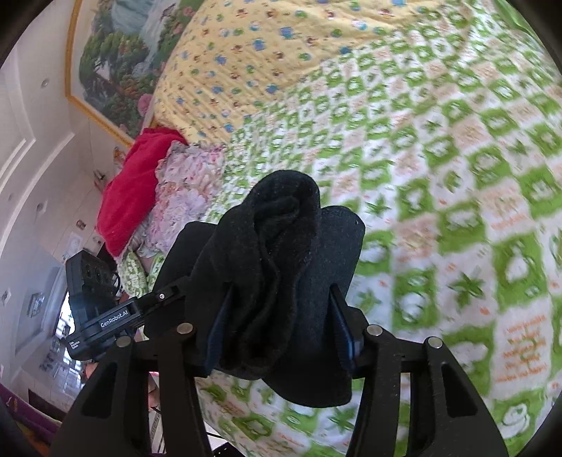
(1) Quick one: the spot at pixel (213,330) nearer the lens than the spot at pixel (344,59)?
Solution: yep
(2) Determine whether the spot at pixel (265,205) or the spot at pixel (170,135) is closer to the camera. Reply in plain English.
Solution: The nearer one is the spot at pixel (265,205).
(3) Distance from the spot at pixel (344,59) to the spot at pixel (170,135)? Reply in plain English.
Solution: Around 612 millimeters.
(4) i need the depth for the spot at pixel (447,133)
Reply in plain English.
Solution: Roughly 158 millimeters from the viewpoint.
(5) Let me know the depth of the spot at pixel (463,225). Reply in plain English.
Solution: It's about 114 millimeters away.
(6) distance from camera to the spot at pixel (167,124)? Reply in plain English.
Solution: It's about 660 millimeters away.
